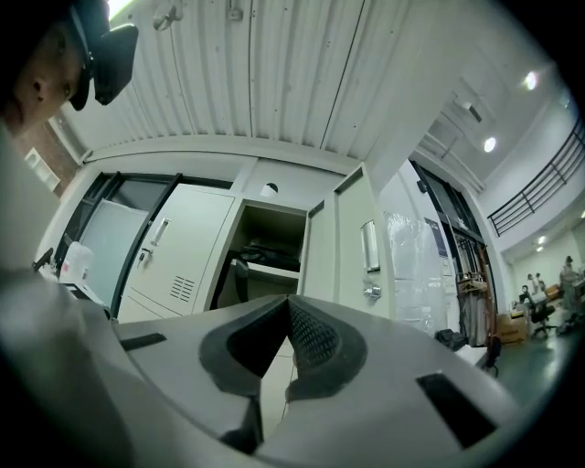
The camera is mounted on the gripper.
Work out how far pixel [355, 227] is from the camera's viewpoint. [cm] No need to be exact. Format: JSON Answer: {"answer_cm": 28}
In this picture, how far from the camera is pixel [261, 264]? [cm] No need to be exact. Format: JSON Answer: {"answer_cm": 45}
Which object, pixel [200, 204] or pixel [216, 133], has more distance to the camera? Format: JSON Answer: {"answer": "pixel [216, 133]"}
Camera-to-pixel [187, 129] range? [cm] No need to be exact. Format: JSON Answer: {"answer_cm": 117}
